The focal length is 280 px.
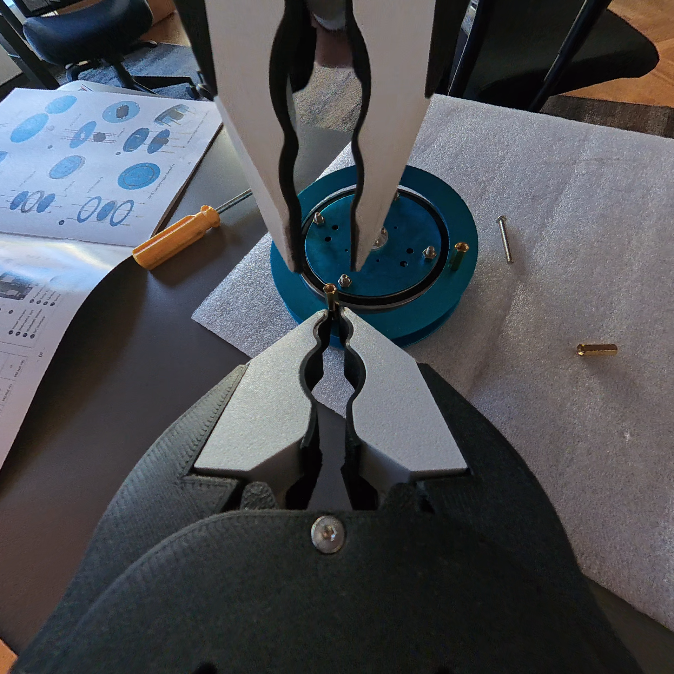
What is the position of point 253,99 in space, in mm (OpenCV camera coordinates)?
(-28, -79, 94)

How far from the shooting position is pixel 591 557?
11.6 centimetres

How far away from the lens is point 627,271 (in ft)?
0.550

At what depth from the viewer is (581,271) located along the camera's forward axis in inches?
6.74

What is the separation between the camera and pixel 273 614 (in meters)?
0.041

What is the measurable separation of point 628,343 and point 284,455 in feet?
0.617

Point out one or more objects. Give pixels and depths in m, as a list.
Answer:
- orange-handled screwdriver (175, 242): 0.214 m
- foam sheet (565, 189): 0.200 m
- long screw (504, 239): 0.184 m
- loose brass standoff (597, 349): 0.145 m
- blue round wheel hub (386, 277): 0.156 m

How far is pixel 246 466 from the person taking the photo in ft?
0.214

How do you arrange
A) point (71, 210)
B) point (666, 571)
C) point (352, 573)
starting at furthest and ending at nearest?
1. point (71, 210)
2. point (666, 571)
3. point (352, 573)

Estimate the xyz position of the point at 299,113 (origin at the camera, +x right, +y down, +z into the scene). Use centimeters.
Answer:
(-20.9, -123.7, 156.3)

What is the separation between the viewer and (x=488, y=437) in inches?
2.80

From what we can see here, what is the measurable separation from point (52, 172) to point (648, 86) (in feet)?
7.589

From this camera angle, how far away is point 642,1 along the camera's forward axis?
1708 millimetres

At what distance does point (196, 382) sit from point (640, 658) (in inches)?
8.99

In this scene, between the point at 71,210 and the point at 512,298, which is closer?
the point at 512,298

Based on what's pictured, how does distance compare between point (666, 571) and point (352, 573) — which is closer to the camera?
point (352, 573)

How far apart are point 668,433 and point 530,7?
1.301 m

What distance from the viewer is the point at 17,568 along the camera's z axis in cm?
14.1
